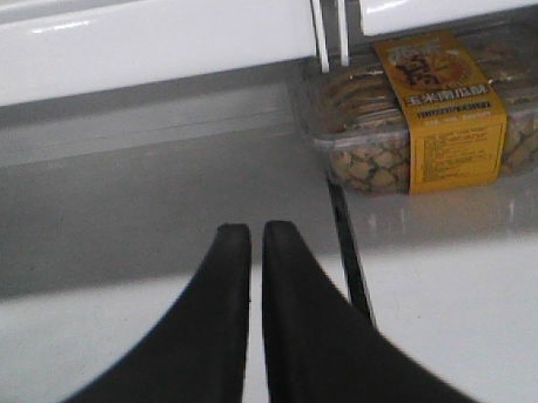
Q: Are the gripper fingertips closer than 60 cm to the yellow label? Yes or no?
A: Yes.
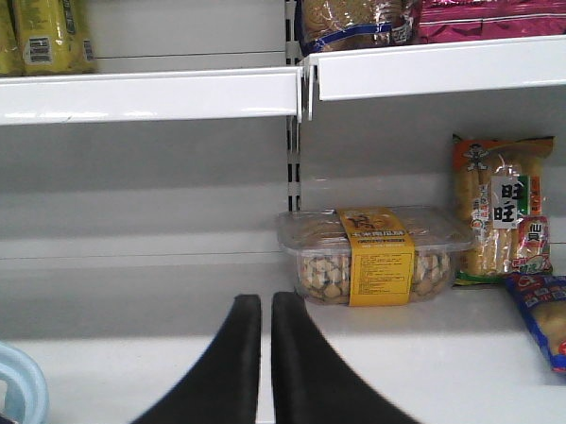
Q: Are the gripper fingertips closer than 50 cm to the basket @ (5, 377)? Yes or no?
A: Yes.
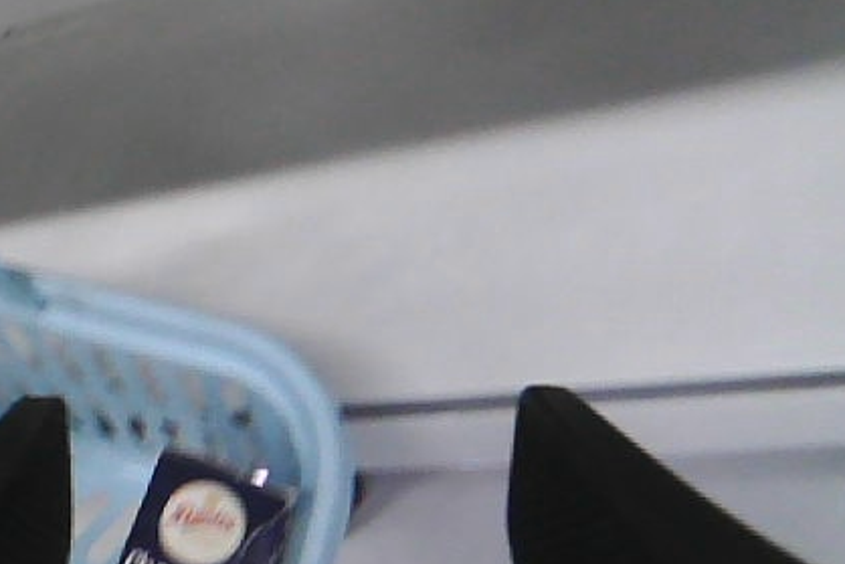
Q: Are the gripper fingertips closer than 10 cm to the box @ (189, 562)? Yes or no?
A: No.
